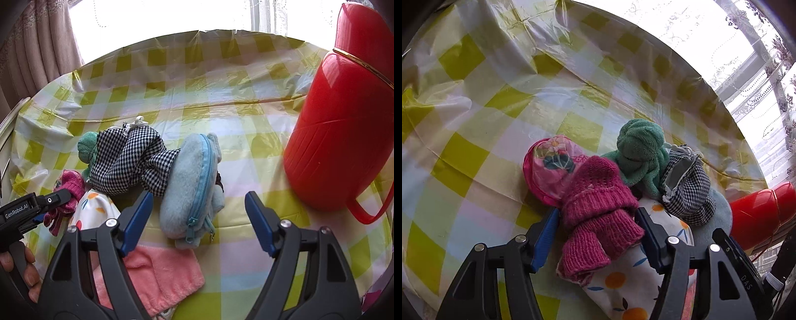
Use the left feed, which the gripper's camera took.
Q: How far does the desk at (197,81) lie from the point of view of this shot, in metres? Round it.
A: Roughly 0.38 m
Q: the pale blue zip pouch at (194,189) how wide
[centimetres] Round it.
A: Roughly 6 cm
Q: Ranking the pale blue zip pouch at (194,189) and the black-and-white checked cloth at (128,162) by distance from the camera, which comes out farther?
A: The black-and-white checked cloth
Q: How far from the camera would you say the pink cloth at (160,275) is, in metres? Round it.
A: Roughly 0.10 m
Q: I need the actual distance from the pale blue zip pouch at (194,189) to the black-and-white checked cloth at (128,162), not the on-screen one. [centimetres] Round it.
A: Roughly 8 cm
